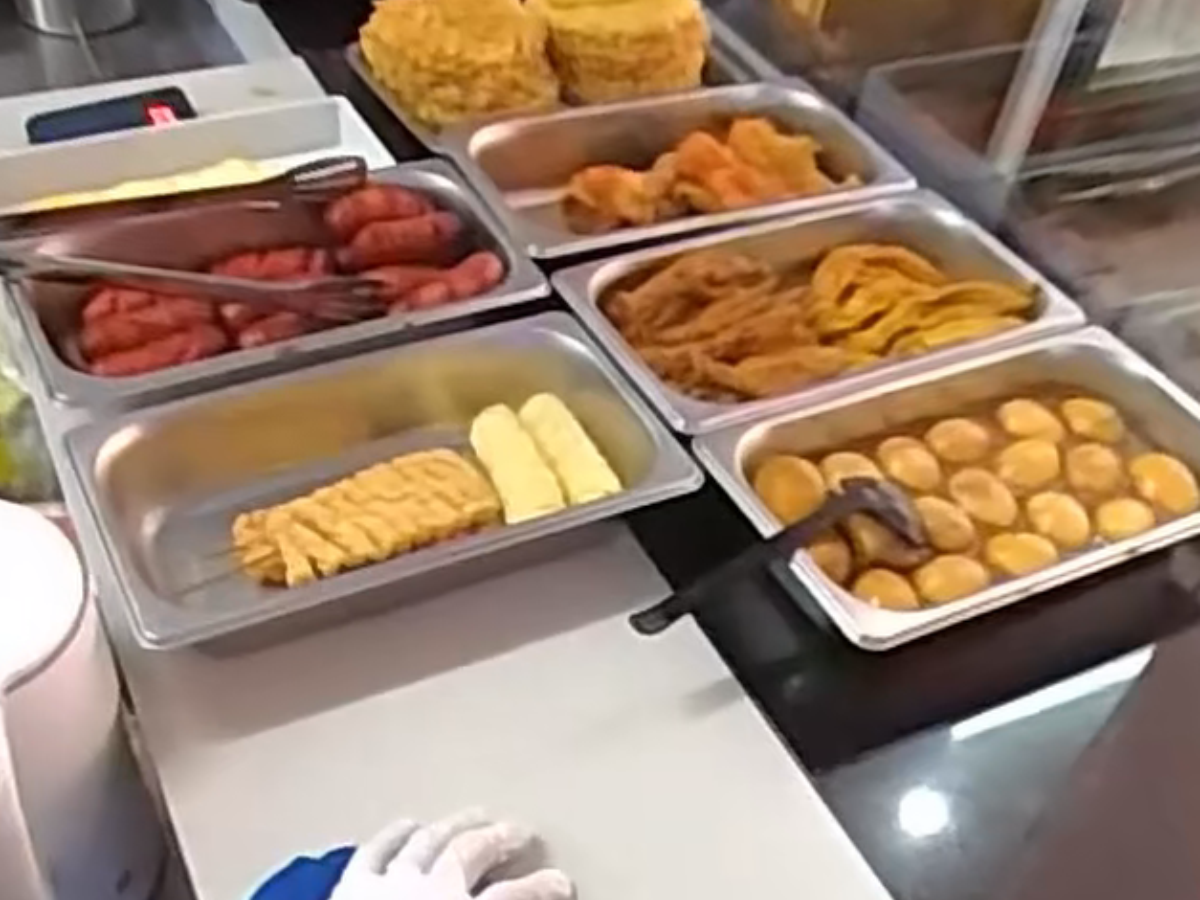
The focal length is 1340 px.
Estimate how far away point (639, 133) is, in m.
0.983
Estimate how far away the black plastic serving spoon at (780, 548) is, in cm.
72.2
